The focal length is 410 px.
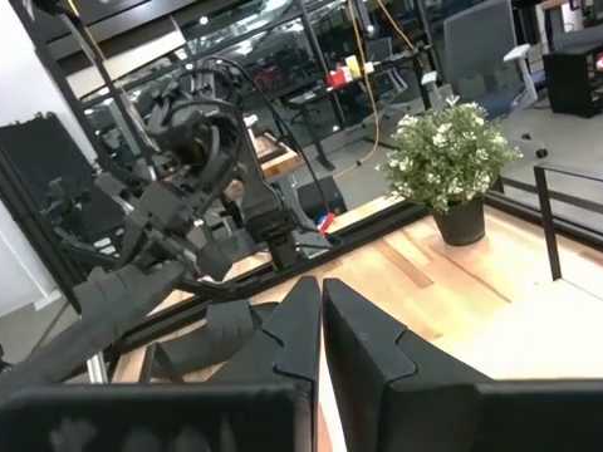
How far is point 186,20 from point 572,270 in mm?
5272

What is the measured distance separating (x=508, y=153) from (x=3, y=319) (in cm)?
465.8

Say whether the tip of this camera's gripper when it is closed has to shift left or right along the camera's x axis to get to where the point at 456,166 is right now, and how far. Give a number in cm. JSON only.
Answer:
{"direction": "right", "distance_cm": 20.8}

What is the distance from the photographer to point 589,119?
3304 mm

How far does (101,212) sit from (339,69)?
10.911 ft

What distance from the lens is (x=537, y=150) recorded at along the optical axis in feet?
10.259

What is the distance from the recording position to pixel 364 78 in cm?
455.1

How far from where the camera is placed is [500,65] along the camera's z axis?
304.0 centimetres

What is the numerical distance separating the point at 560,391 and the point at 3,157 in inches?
30.99

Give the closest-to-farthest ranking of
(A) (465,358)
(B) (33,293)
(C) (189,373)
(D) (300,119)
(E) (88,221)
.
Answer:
(A) (465,358) < (C) (189,373) < (E) (88,221) < (B) (33,293) < (D) (300,119)

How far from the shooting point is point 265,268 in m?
0.825

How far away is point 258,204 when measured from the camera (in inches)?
28.26

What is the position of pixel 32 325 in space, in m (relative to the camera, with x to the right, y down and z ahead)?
(-2.317, 0.859, 3.440)

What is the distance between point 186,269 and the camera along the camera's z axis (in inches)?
18.75

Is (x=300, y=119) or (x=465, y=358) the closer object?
(x=465, y=358)

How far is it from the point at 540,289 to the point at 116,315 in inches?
18.29

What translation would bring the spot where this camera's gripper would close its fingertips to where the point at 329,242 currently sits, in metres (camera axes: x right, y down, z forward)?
(0.048, 0.016, 0.717)

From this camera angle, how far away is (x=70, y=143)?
148.76 inches

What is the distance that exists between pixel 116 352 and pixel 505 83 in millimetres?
3253

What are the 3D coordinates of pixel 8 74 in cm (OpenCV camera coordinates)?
(-263.2, -135.8, 356.9)

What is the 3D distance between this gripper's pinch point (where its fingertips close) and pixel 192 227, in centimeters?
37.4

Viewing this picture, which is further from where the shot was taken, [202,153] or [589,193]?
[589,193]

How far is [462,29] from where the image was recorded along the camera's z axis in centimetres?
314.0

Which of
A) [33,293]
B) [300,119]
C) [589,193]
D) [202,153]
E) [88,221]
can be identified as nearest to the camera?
[202,153]

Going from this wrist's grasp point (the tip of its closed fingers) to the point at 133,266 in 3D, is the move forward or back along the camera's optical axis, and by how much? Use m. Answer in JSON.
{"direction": "forward", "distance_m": 0.354}

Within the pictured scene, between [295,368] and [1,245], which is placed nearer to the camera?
[295,368]

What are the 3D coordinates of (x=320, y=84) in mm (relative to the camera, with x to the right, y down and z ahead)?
(215, -1580, 4586)
